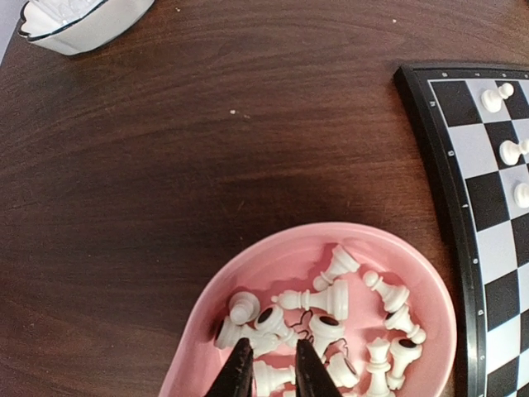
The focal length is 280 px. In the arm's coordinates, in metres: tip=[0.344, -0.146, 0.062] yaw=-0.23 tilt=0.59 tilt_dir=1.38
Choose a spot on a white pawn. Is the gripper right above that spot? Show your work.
White pawn: at (333, 299)
Spot straight below the gripper: (276, 327)
Error right in the picture ≈ 0.026 m
Error up in the picture ≈ 0.014 m
Picture right, in the arm's axes = (cos(yaw), sin(yaw)) = (cos(-0.23), sin(-0.23)) = (0.974, -0.228)
Picture up, in the arm's axes = (-sin(yaw), cos(yaw)) = (0.228, 0.974)
Move = error right * picture right + error up * picture up = 0.026 * (0.974, -0.228) + 0.014 * (0.228, 0.974) = (0.029, 0.008) m
Target = tip + move = (0.344, -0.146) + (0.029, 0.008) = (0.373, -0.138) m
Distance to move = sqrt(0.029^2 + 0.008^2) = 0.030 m
Lined up (within 0.02 m)? 0.030 >= 0.02, so no
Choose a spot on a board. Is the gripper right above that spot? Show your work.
Board: at (459, 136)
Spot straight below the gripper: (276, 327)
Error right in the picture ≈ 0.110 m
Error up in the picture ≈ 0.102 m
Picture right, in the arm's axes = (cos(yaw), sin(yaw)) = (cos(-0.23), sin(-0.23)) = (0.974, -0.228)
Picture up, in the arm's axes = (-sin(yaw), cos(yaw)) = (0.228, 0.974)
Move = error right * picture right + error up * picture up = 0.110 * (0.974, -0.228) + 0.102 * (0.228, 0.974) = (0.130, 0.074) m
Target = tip + move = (0.344, -0.146) + (0.130, 0.074) = (0.474, -0.072) m
Distance to move = sqrt(0.130^2 + 0.074^2) = 0.150 m
Lined up (within 0.02 m)? 0.150 >= 0.02, so no
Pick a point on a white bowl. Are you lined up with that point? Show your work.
White bowl: at (112, 16)
Spot straight below the gripper: (276, 327)
Error right in the picture ≈ -0.119 m
Error up in the picture ≈ 0.198 m
Picture right, in the arm's axes = (cos(yaw), sin(yaw)) = (cos(-0.23), sin(-0.23)) = (0.974, -0.228)
Picture up, in the arm's axes = (-sin(yaw), cos(yaw)) = (0.228, 0.974)
Move = error right * picture right + error up * picture up = -0.119 * (0.974, -0.228) + 0.198 * (0.228, 0.974) = (-0.071, 0.220) m
Target = tip + move = (0.344, -0.146) + (-0.071, 0.220) = (0.273, 0.074) m
Distance to move = sqrt((-0.071)^2 + 0.220^2) = 0.231 m
Lined up (within 0.02 m)? 0.231 >= 0.02, so no
